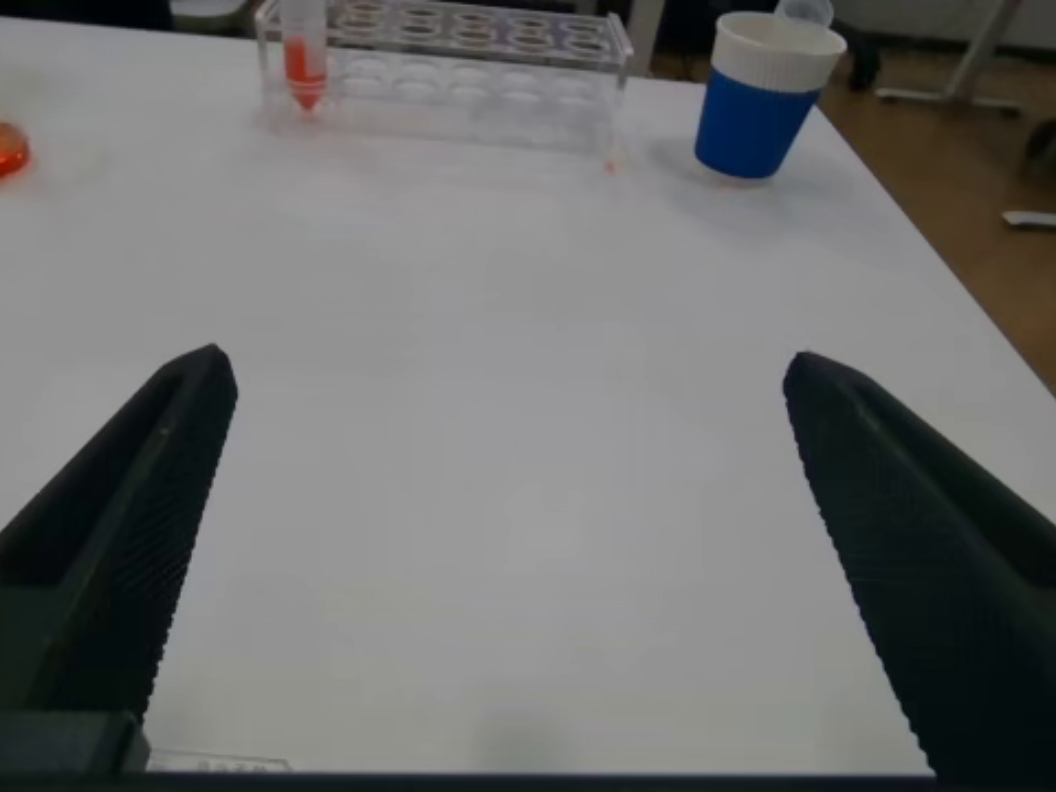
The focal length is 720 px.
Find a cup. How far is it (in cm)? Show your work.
Pixel: (777, 53)
Endpoints: (708, 87), (809, 105)
Size in the image = sqrt((809 - 708)^2 + (105 - 87)^2) = 103 px
True size ≈ 6.3 cm
Depth = focal length * true size / size in the image = 720 * 6.3 / 103 = 44.0 cm
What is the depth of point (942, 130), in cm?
249.2
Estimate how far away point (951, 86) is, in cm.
263.6
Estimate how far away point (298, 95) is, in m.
0.48
